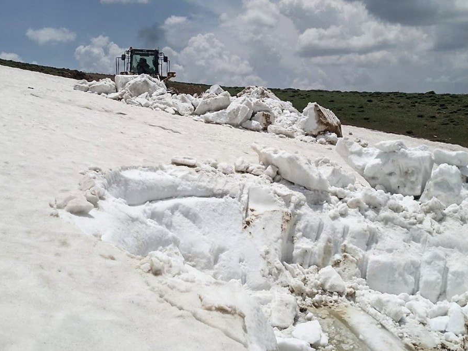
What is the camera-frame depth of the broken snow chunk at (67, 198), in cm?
448.0
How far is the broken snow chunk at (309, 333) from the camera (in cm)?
459.0
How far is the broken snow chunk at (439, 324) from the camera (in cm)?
527.7
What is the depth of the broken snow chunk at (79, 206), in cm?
442.6
